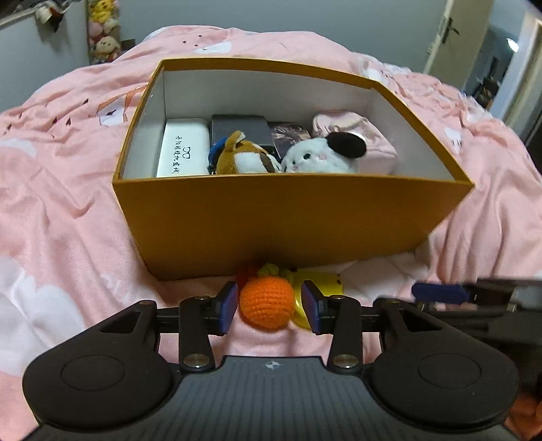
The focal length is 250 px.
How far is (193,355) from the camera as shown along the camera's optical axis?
0.063m

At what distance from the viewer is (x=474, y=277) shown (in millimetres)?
204

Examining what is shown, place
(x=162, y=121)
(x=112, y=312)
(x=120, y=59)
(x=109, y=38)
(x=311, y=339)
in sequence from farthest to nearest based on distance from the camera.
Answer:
(x=109, y=38), (x=120, y=59), (x=162, y=121), (x=311, y=339), (x=112, y=312)

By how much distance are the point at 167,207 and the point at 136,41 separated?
215.7 centimetres

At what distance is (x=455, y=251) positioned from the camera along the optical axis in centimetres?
23.8

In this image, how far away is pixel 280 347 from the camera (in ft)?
0.599

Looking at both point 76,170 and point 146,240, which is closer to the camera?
point 146,240

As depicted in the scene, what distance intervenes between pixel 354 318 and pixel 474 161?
1.149ft

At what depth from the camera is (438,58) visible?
1.349 m

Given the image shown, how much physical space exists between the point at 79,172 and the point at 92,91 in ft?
0.743

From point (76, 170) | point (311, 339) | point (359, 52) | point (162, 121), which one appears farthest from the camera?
point (359, 52)

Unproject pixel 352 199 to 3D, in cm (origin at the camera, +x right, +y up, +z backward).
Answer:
(5.4, 1.8, -16.2)

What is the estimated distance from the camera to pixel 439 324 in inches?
2.69

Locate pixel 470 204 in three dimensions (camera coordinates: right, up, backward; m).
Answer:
(0.244, 0.027, -0.241)

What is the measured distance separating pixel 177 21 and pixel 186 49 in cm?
141.6

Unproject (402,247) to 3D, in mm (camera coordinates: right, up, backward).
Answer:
(147, -24, -259)

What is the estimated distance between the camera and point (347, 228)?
19.2 centimetres

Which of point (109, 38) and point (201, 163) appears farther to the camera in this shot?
point (109, 38)

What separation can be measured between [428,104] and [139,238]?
88.4cm

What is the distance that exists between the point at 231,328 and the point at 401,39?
2.197 metres

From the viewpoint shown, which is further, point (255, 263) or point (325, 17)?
point (325, 17)

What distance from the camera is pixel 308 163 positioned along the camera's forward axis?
22.8cm

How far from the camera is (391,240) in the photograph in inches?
9.25
